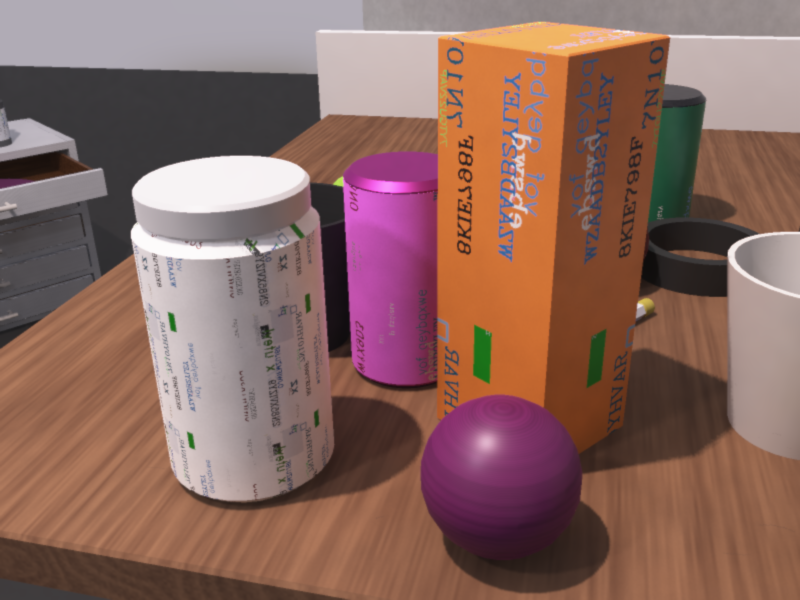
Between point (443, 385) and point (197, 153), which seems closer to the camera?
point (443, 385)

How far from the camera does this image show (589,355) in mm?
377

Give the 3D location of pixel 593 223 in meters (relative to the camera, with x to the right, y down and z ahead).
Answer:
(0.083, -0.033, 0.344)

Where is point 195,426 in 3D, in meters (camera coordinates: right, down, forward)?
(-0.089, 0.055, 0.352)

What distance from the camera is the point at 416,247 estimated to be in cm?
41.9

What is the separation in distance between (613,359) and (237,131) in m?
3.586

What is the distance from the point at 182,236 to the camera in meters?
0.315

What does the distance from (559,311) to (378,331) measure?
0.125m

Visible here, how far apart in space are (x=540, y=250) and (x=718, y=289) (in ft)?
0.894

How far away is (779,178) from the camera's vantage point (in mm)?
798

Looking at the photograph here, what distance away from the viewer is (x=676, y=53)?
951 mm

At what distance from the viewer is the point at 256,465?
1.177 feet

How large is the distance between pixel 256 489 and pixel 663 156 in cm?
43.5

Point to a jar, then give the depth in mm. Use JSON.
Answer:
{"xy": [236, 323], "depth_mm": 327}

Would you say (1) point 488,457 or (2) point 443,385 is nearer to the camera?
(1) point 488,457

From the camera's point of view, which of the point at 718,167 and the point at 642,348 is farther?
the point at 718,167

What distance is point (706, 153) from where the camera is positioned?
88.2cm

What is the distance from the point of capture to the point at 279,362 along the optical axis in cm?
34.3
